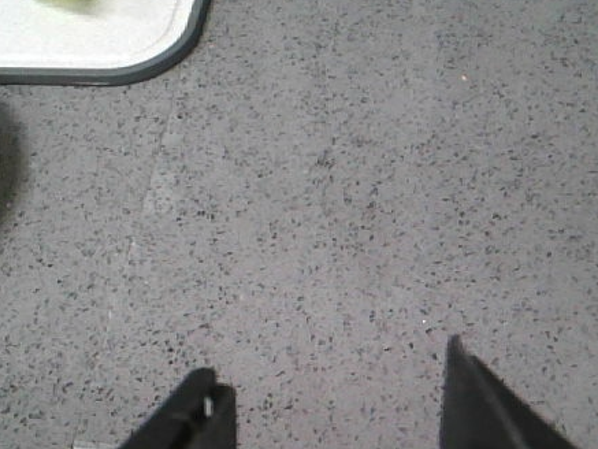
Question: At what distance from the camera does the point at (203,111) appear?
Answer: 35.6 centimeters, roughly.

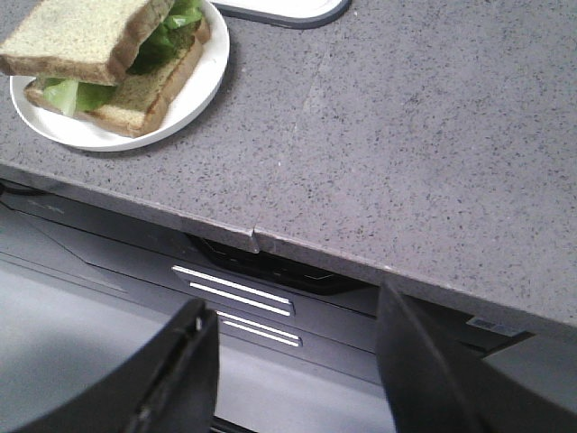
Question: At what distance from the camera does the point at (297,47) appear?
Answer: 39.0 centimeters, roughly.

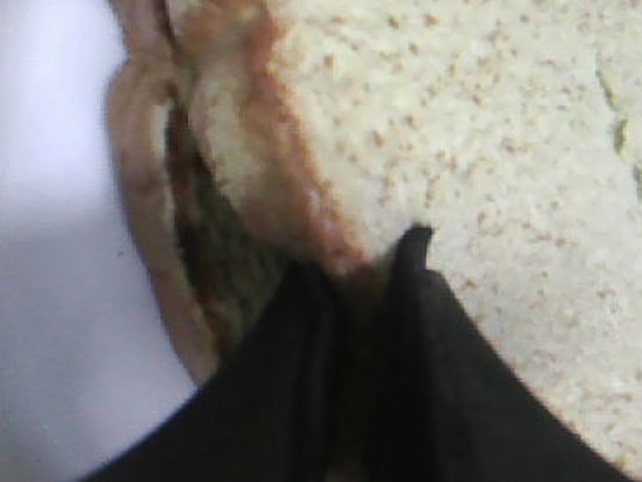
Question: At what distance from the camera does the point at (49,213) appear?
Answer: 13.2 centimeters, roughly.

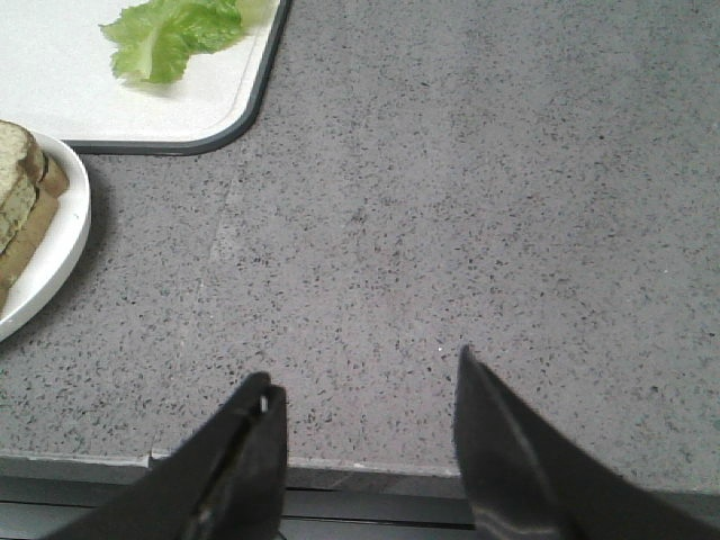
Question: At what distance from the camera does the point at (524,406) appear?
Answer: 9.3 centimeters, roughly.

